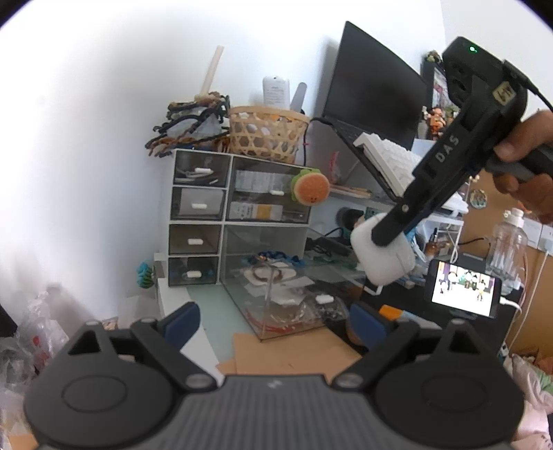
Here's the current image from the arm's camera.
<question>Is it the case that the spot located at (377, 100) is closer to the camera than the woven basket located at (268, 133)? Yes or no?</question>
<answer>no</answer>
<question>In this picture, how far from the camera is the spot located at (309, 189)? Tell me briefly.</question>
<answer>The depth is 355 millimeters.</answer>
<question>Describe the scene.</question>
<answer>A cluttered workspace stands against a plain wall, with a drawer organiser, a screen and assorted small items on and around a desk. Two dark gripper fingers fill the bottom of the view, and a person reaches in from the right with a handheld gripping tool that has a pale block at its tip.</answer>
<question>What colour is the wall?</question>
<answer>The wall is white.</answer>
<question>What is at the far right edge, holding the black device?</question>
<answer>It is a person's hand.</answer>
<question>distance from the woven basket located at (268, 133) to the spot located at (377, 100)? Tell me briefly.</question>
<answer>Straight line: 368 millimeters.</answer>
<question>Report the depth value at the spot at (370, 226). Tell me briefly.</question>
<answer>Somewhere near 205 millimeters.</answer>
